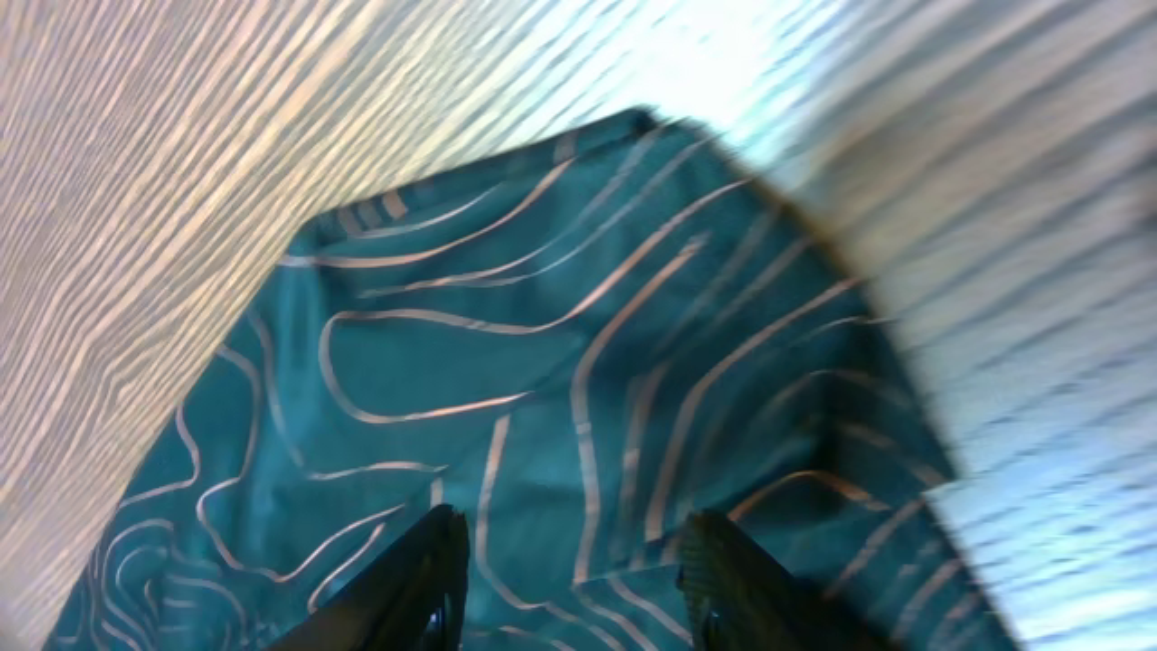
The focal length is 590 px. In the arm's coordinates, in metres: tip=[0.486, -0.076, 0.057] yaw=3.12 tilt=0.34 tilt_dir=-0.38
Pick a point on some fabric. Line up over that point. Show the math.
Fabric: pixel (555, 342)
Where the gripper would land: (647, 395)
Offset right in the image ≈ -0.025 m
Offset up in the image ≈ 0.010 m
Image right, in the arm's axes = (cos(yaw), sin(yaw)) = (cos(3.12), sin(3.12)) = (-1.000, 0.022)
Image up, in the arm's axes = (-sin(yaw), cos(yaw)) = (-0.022, -1.000)
Move = offset right × image right + offset up × image up = -0.025 × (-1.000, 0.022) + 0.010 × (-0.022, -1.000) = (0.025, -0.011) m
New position = tip + move = (0.486, -0.076) + (0.025, -0.011) = (0.511, -0.087) m
Distance to move = √(0.025² + (-0.011)²) = 0.027 m
Already lined up (within 0.02 m)? 0.027 ≥ 0.02, so no
